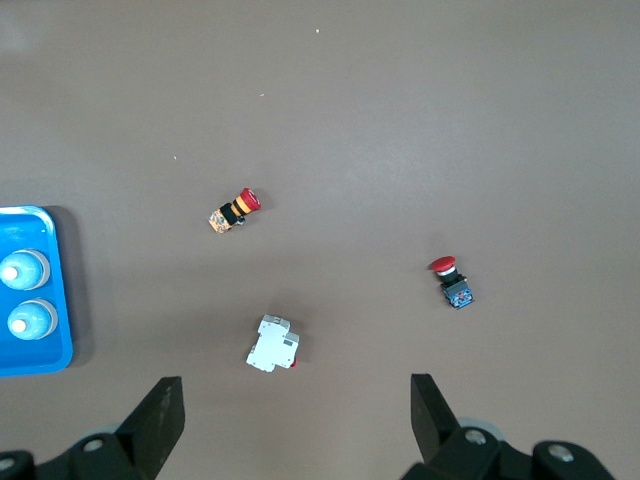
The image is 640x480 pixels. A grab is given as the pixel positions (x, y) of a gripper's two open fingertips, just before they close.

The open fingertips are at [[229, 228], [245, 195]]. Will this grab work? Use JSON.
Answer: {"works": false, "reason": "too_narrow"}

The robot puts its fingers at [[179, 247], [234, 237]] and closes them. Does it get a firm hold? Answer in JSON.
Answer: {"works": false, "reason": "misses"}

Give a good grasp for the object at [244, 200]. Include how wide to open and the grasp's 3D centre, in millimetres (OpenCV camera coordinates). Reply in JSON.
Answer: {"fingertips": [[225, 197], [248, 227]], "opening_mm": 58, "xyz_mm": [-132, -46, 602]}

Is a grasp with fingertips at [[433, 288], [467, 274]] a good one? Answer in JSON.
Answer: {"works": true}

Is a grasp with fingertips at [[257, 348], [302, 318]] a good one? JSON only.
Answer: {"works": false, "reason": "finger_hits_object"}

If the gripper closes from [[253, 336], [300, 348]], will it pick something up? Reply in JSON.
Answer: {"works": true}

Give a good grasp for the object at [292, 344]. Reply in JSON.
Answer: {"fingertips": [[253, 333], [302, 351]]}

